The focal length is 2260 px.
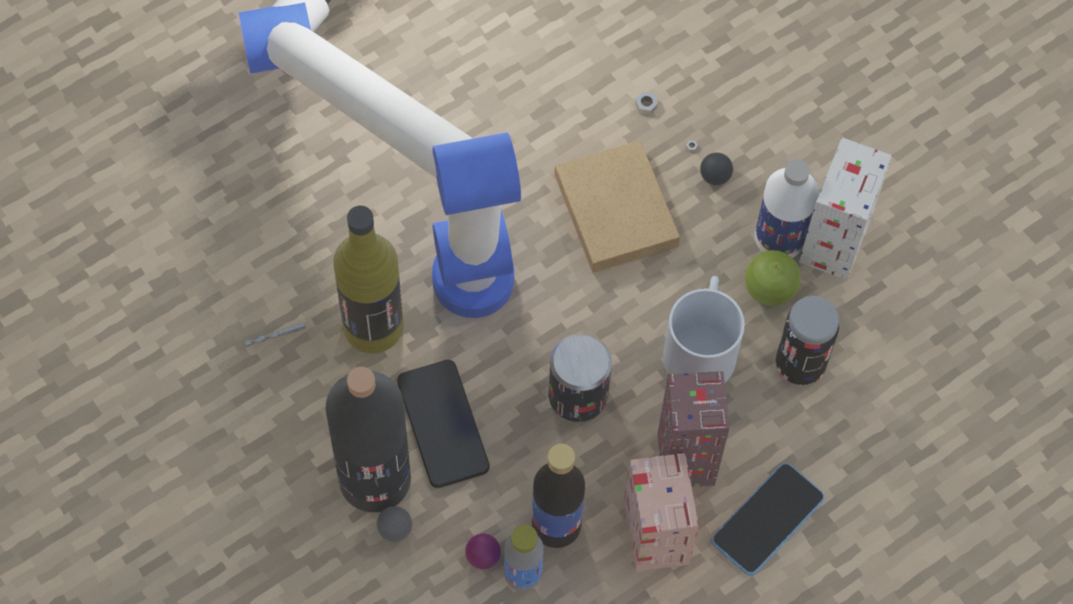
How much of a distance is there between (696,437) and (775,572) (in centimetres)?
22.5

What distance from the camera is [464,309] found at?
110.77 inches

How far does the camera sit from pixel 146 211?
2894 millimetres

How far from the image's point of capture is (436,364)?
2803 mm

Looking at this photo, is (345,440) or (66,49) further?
(66,49)

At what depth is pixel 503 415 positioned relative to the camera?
278.5cm

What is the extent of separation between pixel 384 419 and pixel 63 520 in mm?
470

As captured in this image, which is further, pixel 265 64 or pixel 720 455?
pixel 265 64

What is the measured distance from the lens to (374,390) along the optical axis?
8.132ft

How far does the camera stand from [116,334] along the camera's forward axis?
9.257 feet

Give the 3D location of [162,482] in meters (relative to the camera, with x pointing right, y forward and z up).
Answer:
(-0.453, 2.741, -0.219)

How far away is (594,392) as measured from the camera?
269.9cm

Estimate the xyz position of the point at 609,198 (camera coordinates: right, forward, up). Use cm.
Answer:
(9.3, 288.1, 13.2)

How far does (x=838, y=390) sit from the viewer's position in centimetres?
280.6

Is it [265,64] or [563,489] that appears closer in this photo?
[563,489]

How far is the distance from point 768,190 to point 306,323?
59.9 centimetres

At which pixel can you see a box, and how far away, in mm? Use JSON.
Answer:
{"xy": [695, 423], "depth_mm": 2580}

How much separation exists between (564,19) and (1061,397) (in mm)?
819
